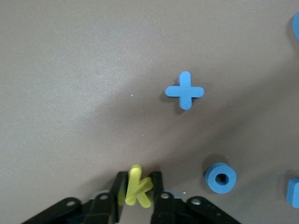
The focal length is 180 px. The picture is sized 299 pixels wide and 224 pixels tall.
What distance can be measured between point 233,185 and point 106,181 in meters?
0.110

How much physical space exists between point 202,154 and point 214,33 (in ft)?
0.334

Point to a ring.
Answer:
(220, 177)

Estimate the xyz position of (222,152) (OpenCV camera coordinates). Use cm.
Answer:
(6.2, 3.3, 15.7)

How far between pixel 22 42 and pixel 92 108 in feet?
0.252

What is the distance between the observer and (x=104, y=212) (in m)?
0.095

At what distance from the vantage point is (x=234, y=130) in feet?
0.510

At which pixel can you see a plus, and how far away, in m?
(185, 91), 0.145 m

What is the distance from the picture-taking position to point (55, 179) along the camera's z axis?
156mm

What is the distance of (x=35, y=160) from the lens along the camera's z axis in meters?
0.154

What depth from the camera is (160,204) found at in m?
0.108

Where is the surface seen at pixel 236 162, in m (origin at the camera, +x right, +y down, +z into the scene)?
(0.075, 0.043, 0.158)

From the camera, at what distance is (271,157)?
158 mm

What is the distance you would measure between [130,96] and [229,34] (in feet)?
0.316

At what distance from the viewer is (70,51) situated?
5.74 inches

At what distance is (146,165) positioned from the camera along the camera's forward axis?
0.156m
